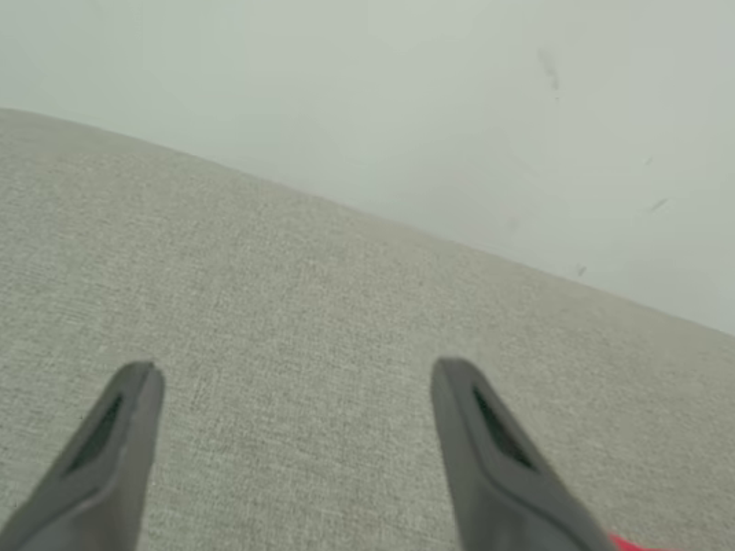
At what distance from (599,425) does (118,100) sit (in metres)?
0.469

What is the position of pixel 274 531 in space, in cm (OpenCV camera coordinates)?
(-2.7, 7.3, 19.0)

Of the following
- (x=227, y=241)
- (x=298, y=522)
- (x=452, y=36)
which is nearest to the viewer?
(x=298, y=522)

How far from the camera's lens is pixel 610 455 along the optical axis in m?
0.256

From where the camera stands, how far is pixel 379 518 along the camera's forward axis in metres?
0.205

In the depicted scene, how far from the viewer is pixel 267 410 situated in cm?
22.6

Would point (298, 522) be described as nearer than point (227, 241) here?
Yes

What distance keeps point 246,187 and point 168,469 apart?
0.203 m

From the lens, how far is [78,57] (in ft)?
1.769

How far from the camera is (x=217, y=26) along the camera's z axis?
52.8 centimetres

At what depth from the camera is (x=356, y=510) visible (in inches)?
8.04

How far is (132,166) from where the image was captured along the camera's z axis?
13.70 inches

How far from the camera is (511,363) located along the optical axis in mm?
288

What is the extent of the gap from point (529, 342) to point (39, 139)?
274 mm

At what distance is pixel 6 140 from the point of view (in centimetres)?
33.7

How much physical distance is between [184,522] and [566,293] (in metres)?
0.246

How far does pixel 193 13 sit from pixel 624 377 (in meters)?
0.417

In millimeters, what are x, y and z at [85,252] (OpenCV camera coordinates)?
(-119, -10, 271)

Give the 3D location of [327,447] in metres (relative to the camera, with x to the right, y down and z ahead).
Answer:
(-0.014, 0.056, 0.220)

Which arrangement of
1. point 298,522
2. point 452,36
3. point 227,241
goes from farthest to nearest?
point 452,36
point 227,241
point 298,522

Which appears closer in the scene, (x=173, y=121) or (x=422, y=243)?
(x=422, y=243)

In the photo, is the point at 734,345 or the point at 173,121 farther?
the point at 173,121

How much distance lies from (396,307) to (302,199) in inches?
4.08
